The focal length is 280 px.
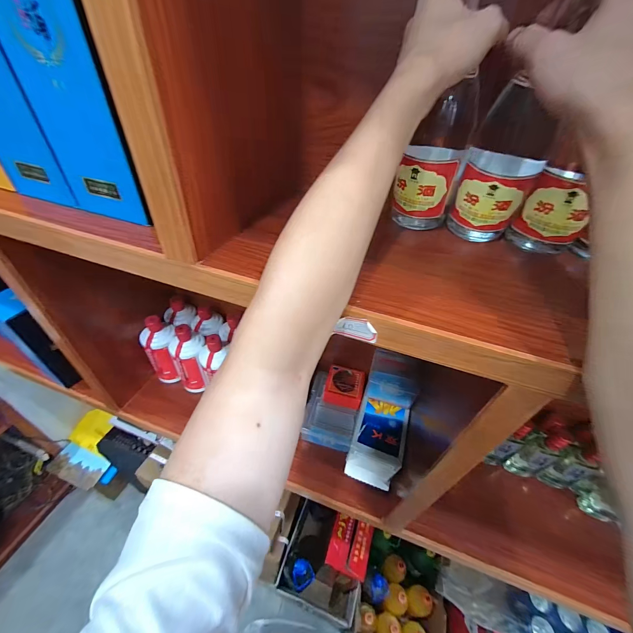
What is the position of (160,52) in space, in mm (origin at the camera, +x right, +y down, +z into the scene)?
(-100, -169, 182)

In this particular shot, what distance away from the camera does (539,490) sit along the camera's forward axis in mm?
615

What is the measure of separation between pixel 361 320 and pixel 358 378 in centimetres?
45.5

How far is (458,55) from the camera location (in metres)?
0.222

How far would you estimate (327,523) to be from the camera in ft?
4.281

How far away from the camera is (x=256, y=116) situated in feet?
1.049

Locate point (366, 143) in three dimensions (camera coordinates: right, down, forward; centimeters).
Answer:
(3.4, -11.8, 19.5)

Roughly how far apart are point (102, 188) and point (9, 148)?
128mm

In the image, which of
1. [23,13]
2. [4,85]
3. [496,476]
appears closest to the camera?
[23,13]

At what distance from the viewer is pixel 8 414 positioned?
3.900 ft

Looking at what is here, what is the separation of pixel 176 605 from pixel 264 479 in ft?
0.200

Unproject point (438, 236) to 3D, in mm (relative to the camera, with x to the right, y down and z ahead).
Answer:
(159, -105, 372)

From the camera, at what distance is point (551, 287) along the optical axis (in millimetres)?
293

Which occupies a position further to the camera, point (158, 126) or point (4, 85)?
point (4, 85)

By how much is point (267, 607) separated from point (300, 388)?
174.2 cm

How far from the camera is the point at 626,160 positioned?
0.576 ft

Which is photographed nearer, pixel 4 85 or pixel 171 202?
pixel 171 202

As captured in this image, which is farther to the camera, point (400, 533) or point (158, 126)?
point (400, 533)

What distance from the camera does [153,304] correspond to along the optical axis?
69.1cm

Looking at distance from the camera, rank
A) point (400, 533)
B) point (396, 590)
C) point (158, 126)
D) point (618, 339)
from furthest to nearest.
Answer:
point (396, 590)
point (400, 533)
point (158, 126)
point (618, 339)

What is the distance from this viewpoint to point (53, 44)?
235 mm

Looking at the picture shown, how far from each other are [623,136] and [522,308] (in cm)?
13.2

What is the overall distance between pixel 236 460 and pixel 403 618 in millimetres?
1627
